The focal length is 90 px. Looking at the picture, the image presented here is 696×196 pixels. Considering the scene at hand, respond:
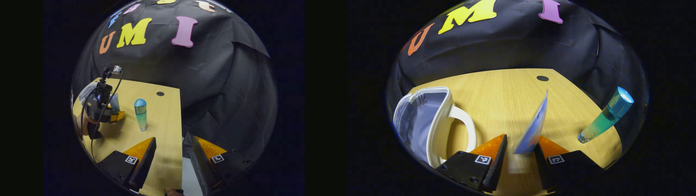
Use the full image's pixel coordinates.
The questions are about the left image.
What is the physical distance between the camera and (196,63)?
0.621 metres

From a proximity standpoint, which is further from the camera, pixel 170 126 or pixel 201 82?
pixel 201 82

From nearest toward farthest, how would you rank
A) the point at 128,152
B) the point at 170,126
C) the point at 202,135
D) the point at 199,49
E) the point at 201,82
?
the point at 128,152, the point at 170,126, the point at 199,49, the point at 201,82, the point at 202,135

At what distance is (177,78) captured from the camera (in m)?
0.714

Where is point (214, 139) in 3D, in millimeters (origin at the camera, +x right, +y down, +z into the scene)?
(445, 408, 823)

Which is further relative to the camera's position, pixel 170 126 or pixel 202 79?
pixel 202 79

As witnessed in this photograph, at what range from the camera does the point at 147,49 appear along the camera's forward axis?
0.553m

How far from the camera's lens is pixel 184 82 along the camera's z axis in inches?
29.00

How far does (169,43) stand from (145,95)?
19.22 inches

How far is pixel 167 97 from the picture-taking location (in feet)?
1.995

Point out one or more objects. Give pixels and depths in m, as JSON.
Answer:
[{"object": "glossy teal bottle", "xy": [141, 114], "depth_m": 0.280}]

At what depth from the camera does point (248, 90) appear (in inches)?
19.15

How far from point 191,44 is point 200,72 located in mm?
270

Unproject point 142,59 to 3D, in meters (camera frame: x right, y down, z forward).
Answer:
(-0.246, -0.429, 0.604)

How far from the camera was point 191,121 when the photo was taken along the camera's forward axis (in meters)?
1.045

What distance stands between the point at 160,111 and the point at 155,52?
0.515 metres

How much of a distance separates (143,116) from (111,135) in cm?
18.5

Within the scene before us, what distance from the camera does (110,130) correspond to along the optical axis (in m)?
0.300
